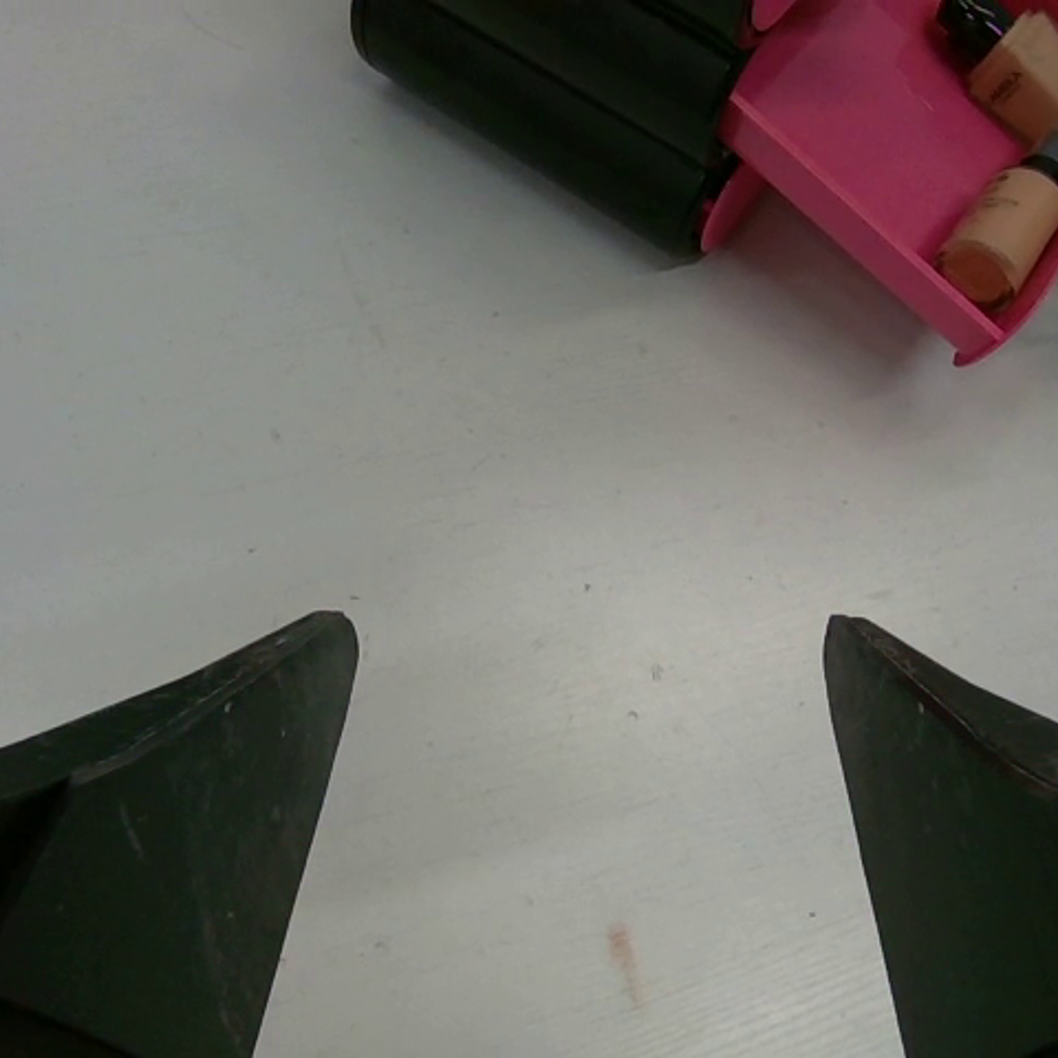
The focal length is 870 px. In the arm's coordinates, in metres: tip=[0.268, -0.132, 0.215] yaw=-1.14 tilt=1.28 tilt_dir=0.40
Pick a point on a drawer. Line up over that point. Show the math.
Drawer: pixel (854, 155)
Spot straight below the gripper: (548, 780)
Error right in the image ≈ 0.118 m
Error up in the image ≈ 0.250 m
Image right, in the arm's axes = (cos(yaw), sin(yaw)) = (cos(-1.14), sin(-1.14)) = (0.418, -0.909)
Image up, in the arm's axes = (-sin(yaw), cos(yaw)) = (0.909, 0.418)
Move = error right × image right + error up × image up = 0.118 × (0.418, -0.909) + 0.250 × (0.909, 0.418) = (0.277, -0.003) m
Target = tip + move = (0.268, -0.132) + (0.277, -0.003) = (0.545, -0.135) m
Length of the move = √(0.277² + (-0.003)²) = 0.277 m
Lined up before moving (within 0.02 m)? 0.277 ≥ 0.02, so no
